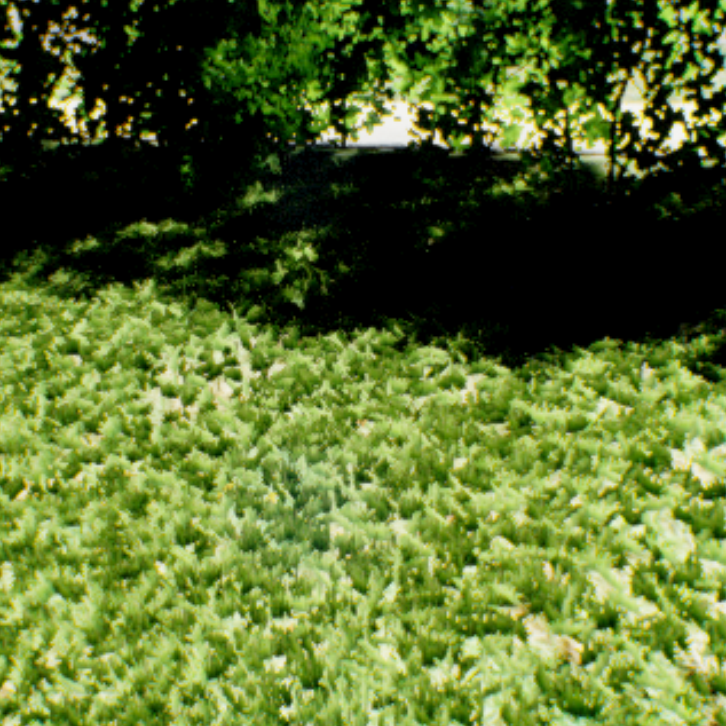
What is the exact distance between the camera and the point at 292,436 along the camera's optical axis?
109 inches

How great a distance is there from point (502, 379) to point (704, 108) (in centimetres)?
185

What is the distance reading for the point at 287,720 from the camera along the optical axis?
1876mm

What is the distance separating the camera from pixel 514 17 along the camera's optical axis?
14.5ft

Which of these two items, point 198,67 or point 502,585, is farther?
point 198,67

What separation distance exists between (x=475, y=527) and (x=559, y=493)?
0.30 metres

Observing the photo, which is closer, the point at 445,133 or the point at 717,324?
the point at 717,324

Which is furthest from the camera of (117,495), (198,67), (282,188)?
(282,188)

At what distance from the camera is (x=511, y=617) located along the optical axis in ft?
6.79

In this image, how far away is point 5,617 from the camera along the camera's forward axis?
2.12 meters

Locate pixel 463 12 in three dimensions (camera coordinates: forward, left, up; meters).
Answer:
(3.93, -0.53, 1.91)

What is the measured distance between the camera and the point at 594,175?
183 inches

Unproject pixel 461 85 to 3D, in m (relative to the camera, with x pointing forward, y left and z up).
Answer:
(3.83, -0.50, 1.47)

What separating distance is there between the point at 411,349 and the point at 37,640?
1804mm

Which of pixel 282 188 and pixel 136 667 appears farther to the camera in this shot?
pixel 282 188

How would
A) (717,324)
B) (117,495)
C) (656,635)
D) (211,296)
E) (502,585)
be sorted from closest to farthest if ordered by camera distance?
(656,635) < (502,585) < (117,495) < (717,324) < (211,296)

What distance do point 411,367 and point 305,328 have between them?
54 cm

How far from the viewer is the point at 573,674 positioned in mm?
1997

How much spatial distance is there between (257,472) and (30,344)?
1.51 meters

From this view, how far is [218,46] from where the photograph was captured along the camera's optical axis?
13.7 ft

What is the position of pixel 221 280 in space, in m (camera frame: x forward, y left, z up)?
(3.85, 0.77, 0.45)

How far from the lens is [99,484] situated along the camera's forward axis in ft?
8.58

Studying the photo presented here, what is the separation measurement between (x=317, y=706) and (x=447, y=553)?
572mm
